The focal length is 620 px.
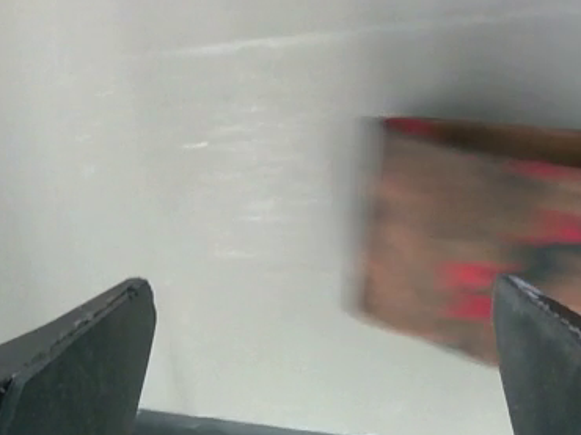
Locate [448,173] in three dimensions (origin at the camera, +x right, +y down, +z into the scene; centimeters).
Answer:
(5.1, -1.4, 19.6)

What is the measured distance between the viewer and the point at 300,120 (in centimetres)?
25.2

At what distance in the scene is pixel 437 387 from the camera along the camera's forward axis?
263mm

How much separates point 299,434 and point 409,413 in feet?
0.203

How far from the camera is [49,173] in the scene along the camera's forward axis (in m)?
0.316

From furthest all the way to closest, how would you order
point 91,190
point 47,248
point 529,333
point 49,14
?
point 47,248 → point 91,190 → point 49,14 → point 529,333

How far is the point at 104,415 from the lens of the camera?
0.118 m

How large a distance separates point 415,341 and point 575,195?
4.28 inches

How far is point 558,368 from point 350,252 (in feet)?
0.522

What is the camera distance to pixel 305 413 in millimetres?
296

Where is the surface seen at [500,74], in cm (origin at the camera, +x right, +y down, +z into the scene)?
(7.5, -5.1, 21.6)

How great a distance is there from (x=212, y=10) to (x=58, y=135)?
10.8cm

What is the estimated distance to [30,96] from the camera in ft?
1.004

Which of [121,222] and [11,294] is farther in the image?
[11,294]

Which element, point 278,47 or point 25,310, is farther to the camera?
point 25,310

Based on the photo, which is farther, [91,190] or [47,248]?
[47,248]

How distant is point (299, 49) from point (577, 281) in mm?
135

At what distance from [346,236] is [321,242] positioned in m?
0.012

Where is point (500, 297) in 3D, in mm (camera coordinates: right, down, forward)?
(48, 18, 139)

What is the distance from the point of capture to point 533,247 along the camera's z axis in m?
0.184

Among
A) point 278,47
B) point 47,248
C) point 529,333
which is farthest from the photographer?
point 47,248

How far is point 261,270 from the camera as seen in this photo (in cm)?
28.2

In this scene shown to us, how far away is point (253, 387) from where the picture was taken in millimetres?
304
